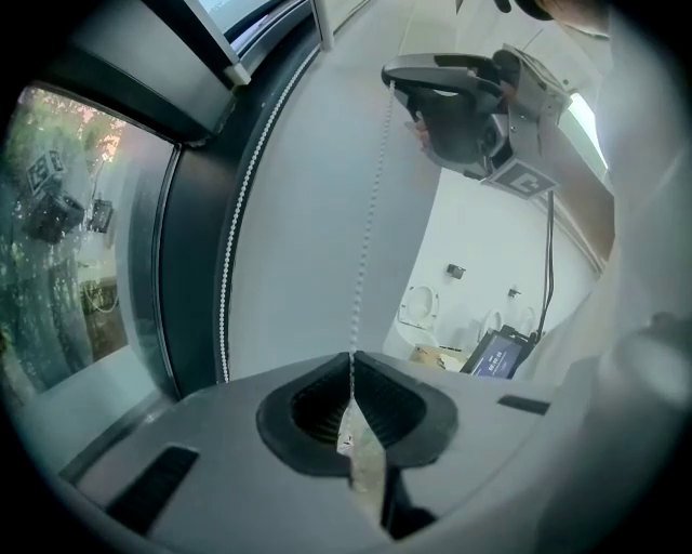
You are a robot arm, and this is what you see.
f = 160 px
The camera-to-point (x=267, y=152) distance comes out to 17.0 cm.
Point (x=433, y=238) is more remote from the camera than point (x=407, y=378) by 154.4 cm.
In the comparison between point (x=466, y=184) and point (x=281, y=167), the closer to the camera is point (x=281, y=167).
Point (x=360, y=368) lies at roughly 9.4 cm from the camera.
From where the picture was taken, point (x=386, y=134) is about 16.0 cm away.
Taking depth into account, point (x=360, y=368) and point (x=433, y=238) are 182.3 cm apart.
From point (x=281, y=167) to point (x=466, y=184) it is 217.0 cm.
